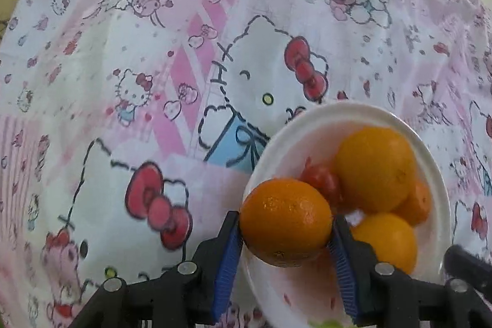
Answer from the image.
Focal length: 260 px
(1) Find the depth of the white plate at (x=300, y=300).
Solution: In this image, the depth of the white plate at (x=300, y=300) is roughly 15.6 cm.
(2) Tell which is farther away: the patterned cloth at (x=142, y=67) or the orange at (x=284, y=217).
Solution: When the patterned cloth at (x=142, y=67) and the orange at (x=284, y=217) are compared by camera distance, the farther is the patterned cloth.
(3) How wide must the gripper open to fit around the orange at (x=284, y=217)?
Solution: For the orange at (x=284, y=217), the width is 4.0 cm.
